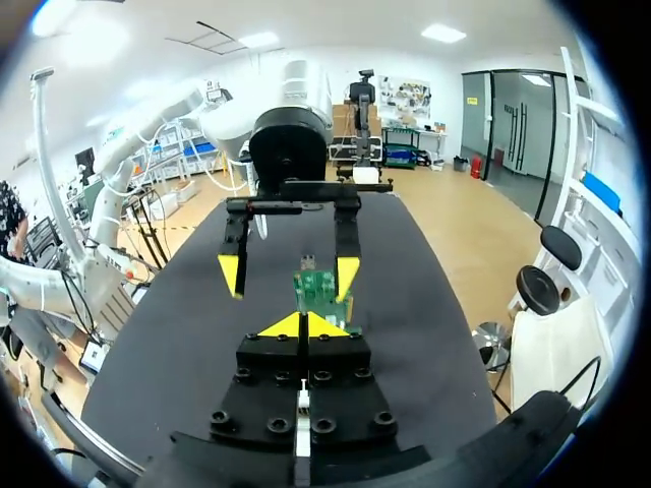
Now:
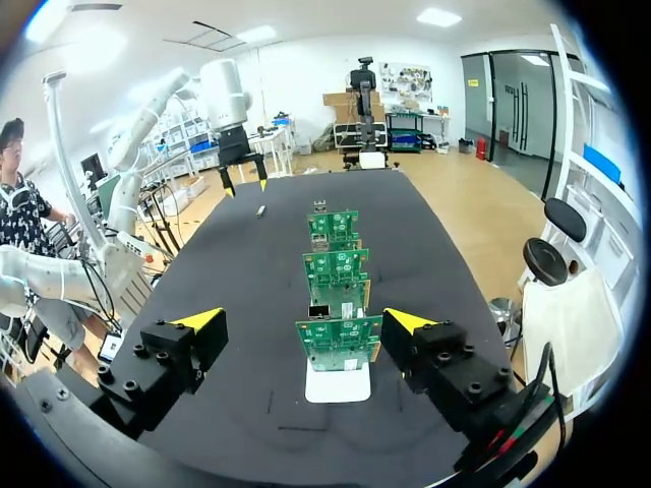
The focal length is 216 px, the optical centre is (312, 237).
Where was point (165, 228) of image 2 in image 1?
[151, 234]
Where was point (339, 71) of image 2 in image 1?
[338, 82]
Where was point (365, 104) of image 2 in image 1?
[363, 118]
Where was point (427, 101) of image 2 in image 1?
[425, 117]
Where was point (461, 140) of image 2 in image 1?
[456, 158]
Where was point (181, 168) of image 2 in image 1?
[173, 170]
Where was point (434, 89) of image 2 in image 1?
[433, 106]
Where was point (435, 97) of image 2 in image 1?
[433, 113]
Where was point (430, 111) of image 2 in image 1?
[427, 127]
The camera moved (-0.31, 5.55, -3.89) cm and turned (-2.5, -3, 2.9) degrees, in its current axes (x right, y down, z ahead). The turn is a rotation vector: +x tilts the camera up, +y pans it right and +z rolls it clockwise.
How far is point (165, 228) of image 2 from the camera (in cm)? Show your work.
Match in image 1: (151, 234)
Lens distortion: too large to triangulate
Estimated depth ≈ 146.3 cm
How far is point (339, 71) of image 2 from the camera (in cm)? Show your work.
Match in image 1: (338, 82)
Lens distortion: too large to triangulate
Estimated depth ≈ 298.8 cm
